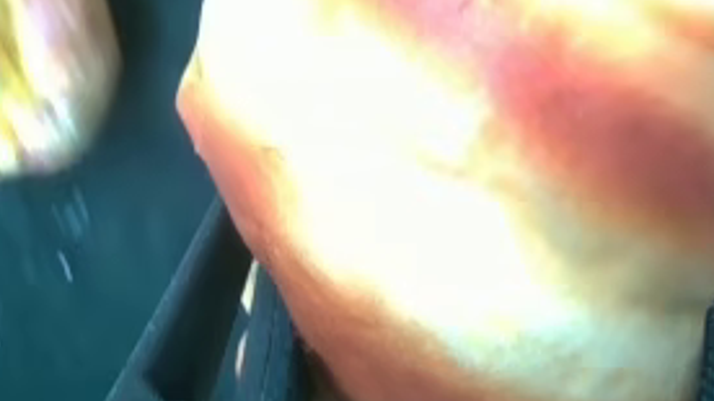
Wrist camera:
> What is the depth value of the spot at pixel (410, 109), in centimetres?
about 7.1 centimetres
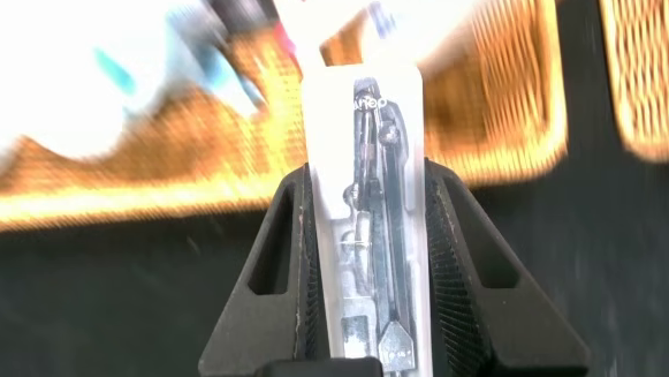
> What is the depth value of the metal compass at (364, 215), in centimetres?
about 11.5 centimetres
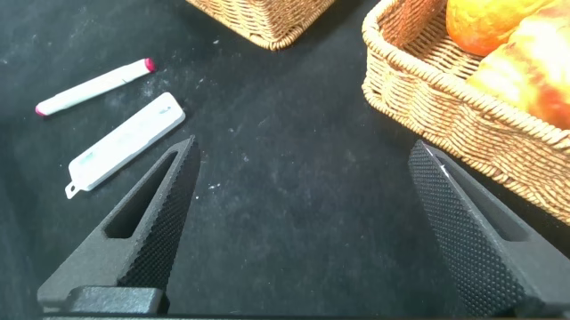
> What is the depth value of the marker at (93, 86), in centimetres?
about 33.3 centimetres
